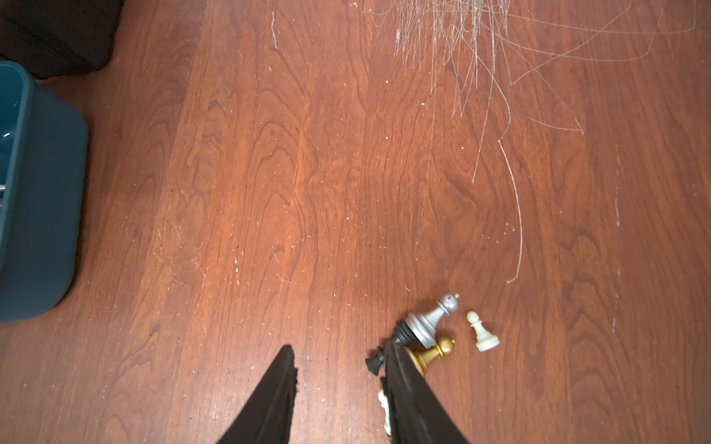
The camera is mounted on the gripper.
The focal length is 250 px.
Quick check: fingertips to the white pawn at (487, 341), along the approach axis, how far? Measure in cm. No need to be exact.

Estimated 6 centimeters.

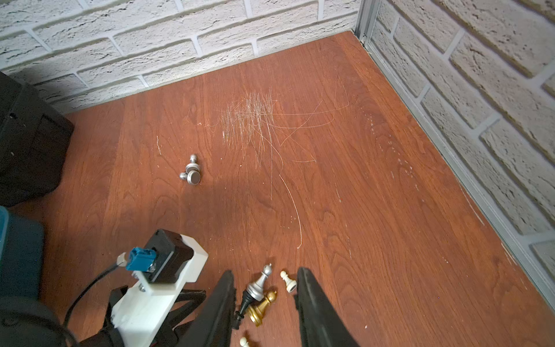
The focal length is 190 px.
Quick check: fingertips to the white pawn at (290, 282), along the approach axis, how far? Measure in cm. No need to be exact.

Estimated 10 centimeters.

